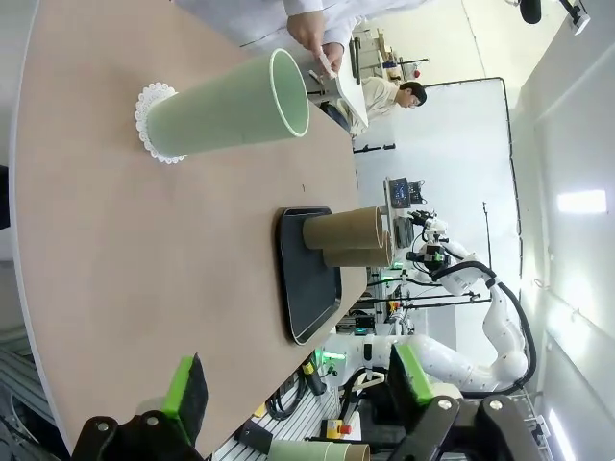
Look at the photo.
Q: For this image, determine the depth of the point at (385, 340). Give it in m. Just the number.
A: 1.132
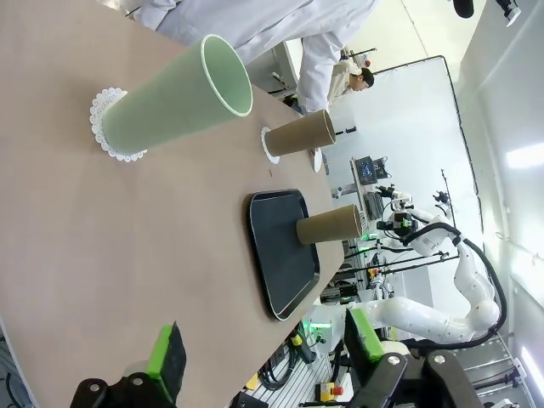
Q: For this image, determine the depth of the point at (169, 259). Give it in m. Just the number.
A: 0.370
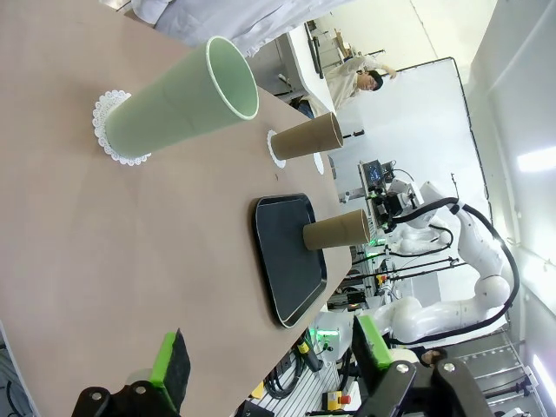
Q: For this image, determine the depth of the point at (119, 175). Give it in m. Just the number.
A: 0.318
